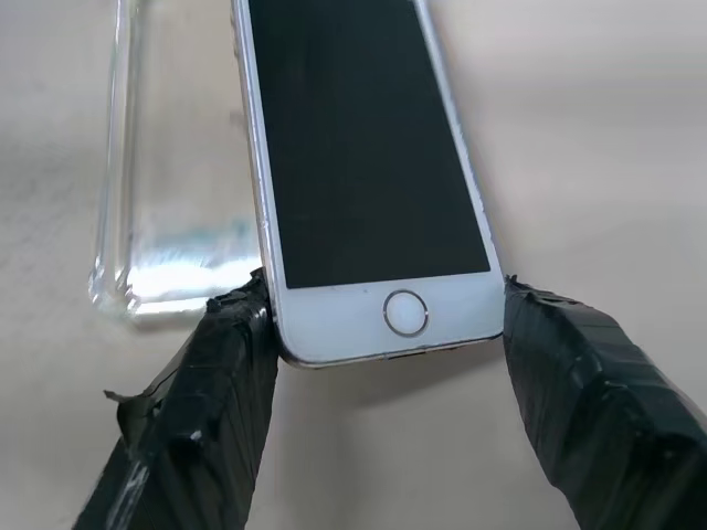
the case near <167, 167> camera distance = 12.7 cm
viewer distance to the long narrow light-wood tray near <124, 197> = not in view
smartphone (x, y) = <365, 144>
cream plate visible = N
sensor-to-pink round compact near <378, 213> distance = not visible
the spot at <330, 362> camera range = 9.0 cm
